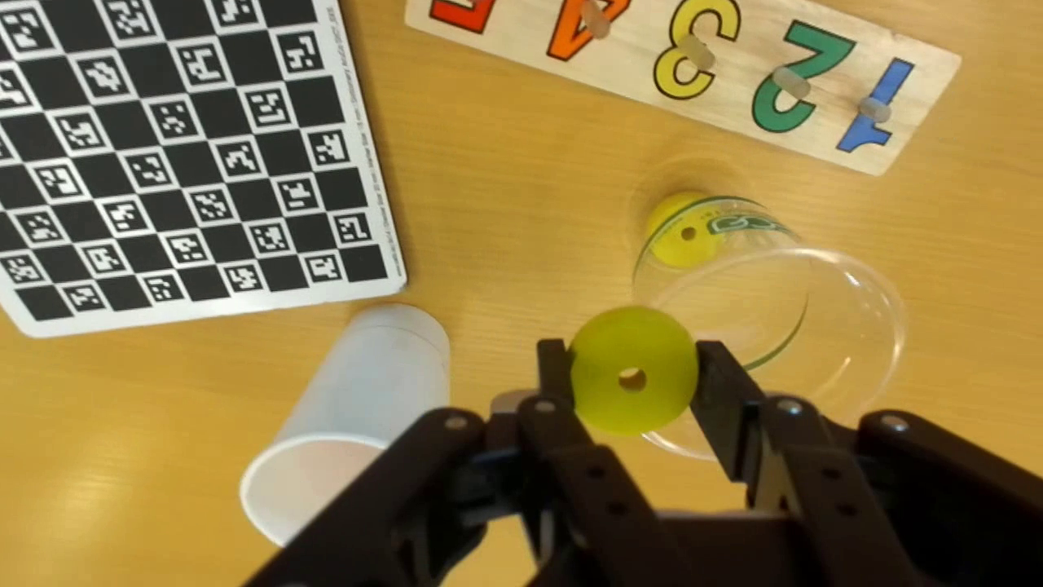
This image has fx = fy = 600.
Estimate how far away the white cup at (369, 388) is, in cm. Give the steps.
Physical span ≈ 12.6 cm
Edges: (240, 499), (442, 326)
Span in the image = sqrt((442 - 240)^2 + (499 - 326)^2) = 266 px
Distance = focal length * physical span / span in the image = 600 * 12.6 / 266 = 28.4 cm
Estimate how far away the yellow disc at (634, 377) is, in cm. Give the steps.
Physical span ≈ 3.7 cm
Edges: (632, 305), (636, 434)
Span in the image = sqrt((636 - 632)^2 + (434 - 305)^2) = 129 px
Distance = focal length * physical span / span in the image = 600 * 3.7 / 129 = 17.2 cm
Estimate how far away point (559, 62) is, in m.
0.239
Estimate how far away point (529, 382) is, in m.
0.354
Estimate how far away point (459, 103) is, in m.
0.260
